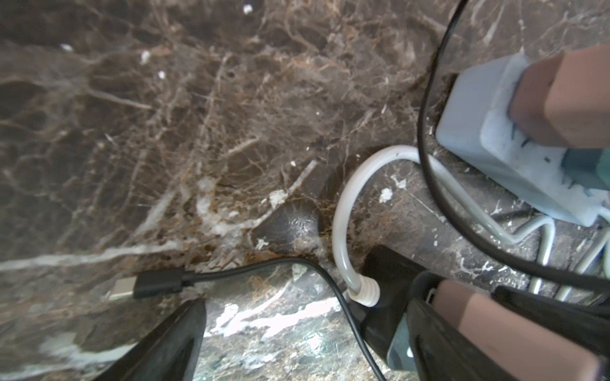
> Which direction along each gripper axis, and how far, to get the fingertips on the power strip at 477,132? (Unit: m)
0.085 meters right / 0.065 meters up / 0.041 meters forward
